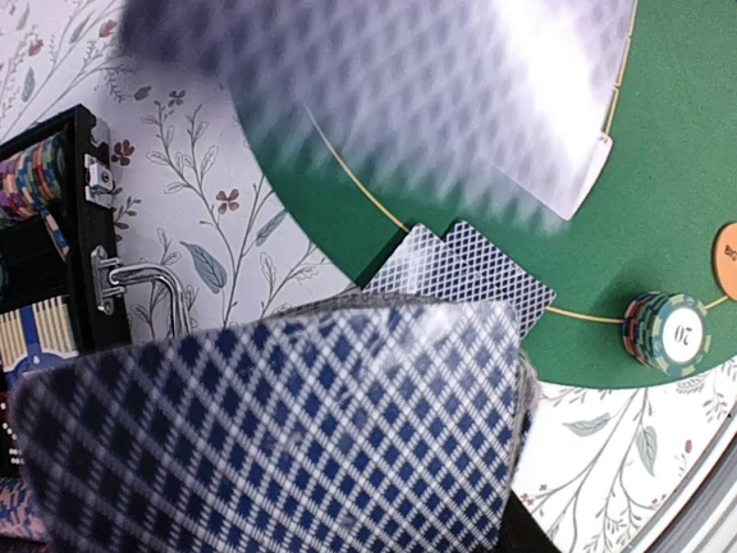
- lens-to-pixel (603,307) distance: 20.6 centimeters
- pixel (151,122) / pixel (408,334) distance: 23.9 centimeters
- camera-to-pixel (408,334) distance: 5.0 centimeters
- pixel (151,122) depth (from camera): 22.4 centimeters
- pixel (183,140) z distance from camera: 22.2 centimeters
